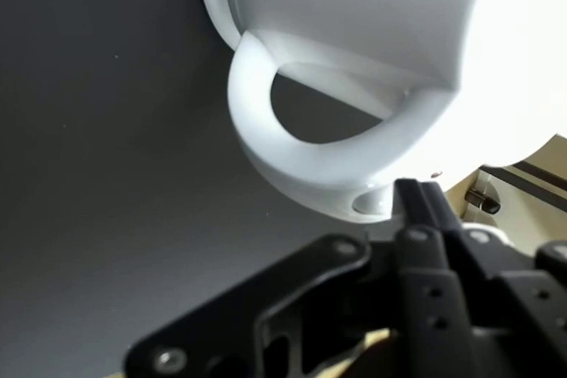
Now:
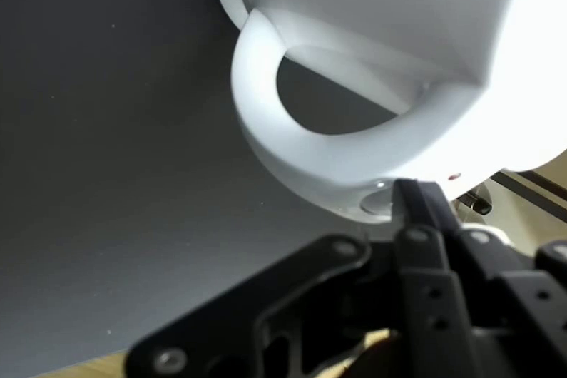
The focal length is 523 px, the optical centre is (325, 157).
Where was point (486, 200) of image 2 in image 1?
[494, 199]
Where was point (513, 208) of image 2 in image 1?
[521, 205]
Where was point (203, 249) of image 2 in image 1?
[213, 261]
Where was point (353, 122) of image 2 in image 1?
[349, 130]
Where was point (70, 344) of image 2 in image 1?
[91, 359]
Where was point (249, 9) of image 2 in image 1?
[242, 31]
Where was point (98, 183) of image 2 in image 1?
[109, 203]
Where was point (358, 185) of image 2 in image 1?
[348, 188]
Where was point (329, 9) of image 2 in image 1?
[314, 27]
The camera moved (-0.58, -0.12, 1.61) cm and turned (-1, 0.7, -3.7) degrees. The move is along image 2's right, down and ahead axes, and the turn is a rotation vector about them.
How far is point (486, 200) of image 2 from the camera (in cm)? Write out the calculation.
In image 1: (494, 199)
Lens distortion: small
Without the rotation = (494, 199) rotated by (1, -0.7, 3.7) degrees = (484, 200)
Shift in x = 484 - 486 = -2 px, too small to triangulate
Estimated depth ≈ 241.5 cm
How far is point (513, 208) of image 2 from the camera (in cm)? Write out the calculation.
In image 1: (521, 205)
Lens distortion: small
Without the rotation = (521, 205) rotated by (1, -0.7, 3.7) degrees = (510, 208)
Shift in x = 510 - 513 = -3 px, too small to triangulate
Estimated depth ≈ 234.0 cm
